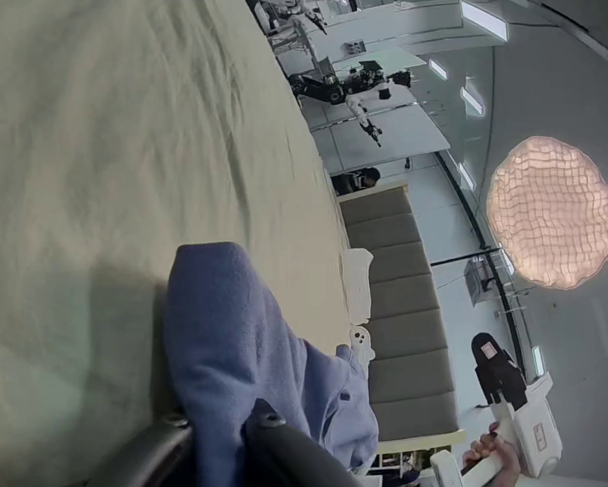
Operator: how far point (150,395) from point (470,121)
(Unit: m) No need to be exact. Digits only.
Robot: 9.4
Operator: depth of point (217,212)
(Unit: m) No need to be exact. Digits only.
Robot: 0.2
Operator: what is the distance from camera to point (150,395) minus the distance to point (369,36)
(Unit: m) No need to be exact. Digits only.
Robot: -5.0
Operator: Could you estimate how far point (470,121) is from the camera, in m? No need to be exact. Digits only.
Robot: 7.3
